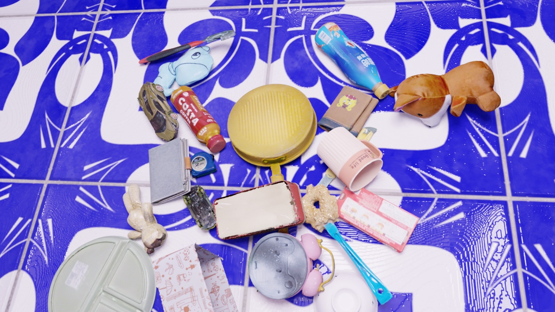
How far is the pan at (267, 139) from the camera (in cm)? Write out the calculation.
Edges: (299, 91), (244, 160)
Physical size across the view ~ 18.9 cm
Size in pixels = sqrt((299 - 244)**2 + (160 - 91)**2) = 88 px
Focal length ~ 400 px
Depth = focal length * physical size / size in pixels = 400 * 18.9 / 88 = 85.9 cm
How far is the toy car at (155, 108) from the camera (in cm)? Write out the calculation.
Edges: (144, 83), (174, 138)
Physical size across the view ~ 14.4 cm
Size in pixels = sqrt((174 - 144)**2 + (138 - 83)**2) = 63 px
Depth = focal length * physical size / size in pixels = 400 * 14.4 / 63 = 91.4 cm
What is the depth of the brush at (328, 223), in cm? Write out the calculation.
Edges: (311, 185), (381, 304)
Physical size across the view ~ 25.7 cm
Size in pixels = sqrt((381 - 311)**2 + (304 - 185)**2) = 138 px
Depth = focal length * physical size / size in pixels = 400 * 25.7 / 138 = 74.5 cm
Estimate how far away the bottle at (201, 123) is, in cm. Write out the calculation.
Edges: (177, 89), (221, 150)
Physical size across the view ~ 17.1 cm
Size in pixels = sqrt((221 - 177)**2 + (150 - 89)**2) = 75 px
Depth = focal length * physical size / size in pixels = 400 * 17.1 / 75 = 91.2 cm
